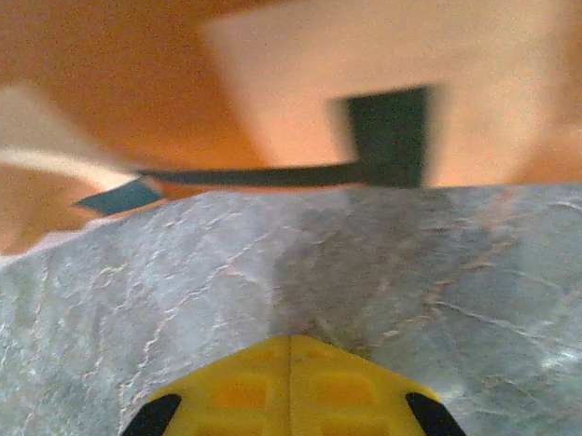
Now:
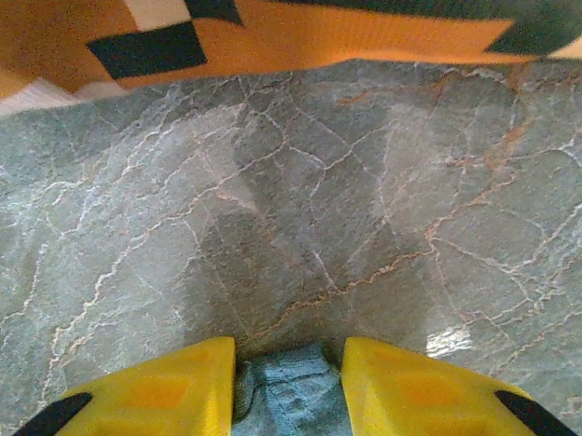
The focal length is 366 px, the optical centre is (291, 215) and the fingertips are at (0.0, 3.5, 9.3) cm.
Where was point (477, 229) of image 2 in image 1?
[481, 291]
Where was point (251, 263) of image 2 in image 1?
[264, 330]
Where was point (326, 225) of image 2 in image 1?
[327, 294]
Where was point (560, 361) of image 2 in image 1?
out of view
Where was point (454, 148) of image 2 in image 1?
[443, 213]
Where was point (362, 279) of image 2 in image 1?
[369, 342]
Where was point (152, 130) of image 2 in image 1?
[169, 221]
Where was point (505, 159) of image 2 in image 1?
[503, 219]
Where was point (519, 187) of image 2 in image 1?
[524, 246]
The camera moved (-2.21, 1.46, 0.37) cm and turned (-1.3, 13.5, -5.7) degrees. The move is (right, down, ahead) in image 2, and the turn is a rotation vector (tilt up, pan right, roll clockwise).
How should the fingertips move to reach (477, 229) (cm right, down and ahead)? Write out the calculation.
Same point in image 1: (481, 291)
Lens distortion: small
Corrected for the turn = (481, 291) rotated by (1.3, -13.5, 5.7) degrees = (374, 289)
Disparity in x = 374 - 477 = -103 px
Pixels from centre = 374 - 291 = 83 px
Depth = (focal length * move right - pixels from centre * move ahead) / disparity = (366 * (-2.21) - 83 * 0.37) / (-103) = (-808.86 - 30.71) / (-103) = -839.57 / (-103) = 8.2 cm
Right of the camera = (x - centre x) * depth / focal length = (477 - 291) * 8.2 / 366 = 4.2 cm
Down from the camera = (y - centre y) * depth / focal length = (229 - 215) * 8.2 / 366 = 0.3 cm
From the fingertips = (right, down, depth) - fingertips = (4.2, 0.3, 8.2) - (0.0, 3.5, 9.3) = (4.2, -3.2, -1.1) cm
Between the fingers? no
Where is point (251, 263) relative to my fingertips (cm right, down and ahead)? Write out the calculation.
Same point in image 1: (264, 330)
Lens distortion: small
Corrected for the turn = (264, 330) rotated by (1.3, -13.5, 5.7) degrees = (163, 319)
Disparity in x = 163 - 251 = -88 px
Pixels from centre = 163 - 291 = -128 px
Depth = (focal length * move right - pixels from centre * move ahead) / disparity = (366 * (-2.21) - (-128) * 0.37) / (-88) = (-808.86 - (-47.36)) / (-88) = -761.5 / (-88) = 8.7 cm
Right of the camera = (x - centre x) * depth / focal length = (251 - 291) * 8.7 / 366 = -1.0 cm
Down from the camera = (y - centre y) * depth / focal length = (263 - 215) * 8.7 / 366 = 1.1 cm
From the fingertips = (right, down, depth) - fingertips = (-1.0, 1.1, 8.7) - (0.0, 3.5, 9.3) = (-1.0, -2.4, -0.6) cm
Between the fingers? no
